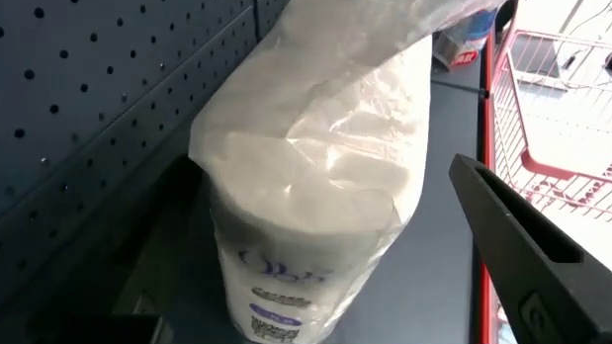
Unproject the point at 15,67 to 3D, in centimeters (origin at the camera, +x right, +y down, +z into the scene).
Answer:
(-17.1, -6.1, 19.0)

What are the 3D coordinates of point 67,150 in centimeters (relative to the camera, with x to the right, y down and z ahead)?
(-17.1, -1.5, 23.0)

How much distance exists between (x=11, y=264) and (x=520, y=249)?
280 millimetres

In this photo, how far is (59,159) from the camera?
0.742 feet

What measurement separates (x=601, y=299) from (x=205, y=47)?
1.222 feet

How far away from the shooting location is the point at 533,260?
77 mm

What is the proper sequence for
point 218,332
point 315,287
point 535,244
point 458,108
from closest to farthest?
point 535,244 < point 315,287 < point 218,332 < point 458,108

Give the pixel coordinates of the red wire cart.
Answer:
[571, 124]

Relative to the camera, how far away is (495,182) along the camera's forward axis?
10.3cm

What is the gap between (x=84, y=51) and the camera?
8.91 inches

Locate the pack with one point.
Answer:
(314,203)

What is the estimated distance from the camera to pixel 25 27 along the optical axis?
0.624ft

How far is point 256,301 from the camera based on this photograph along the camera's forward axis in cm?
13.4

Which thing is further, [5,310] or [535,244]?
[5,310]

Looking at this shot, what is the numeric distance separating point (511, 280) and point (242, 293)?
0.10 meters

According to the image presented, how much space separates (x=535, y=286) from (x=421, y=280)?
0.519 ft

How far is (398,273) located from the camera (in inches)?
8.99

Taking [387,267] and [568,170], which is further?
[568,170]

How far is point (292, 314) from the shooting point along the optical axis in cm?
13.6
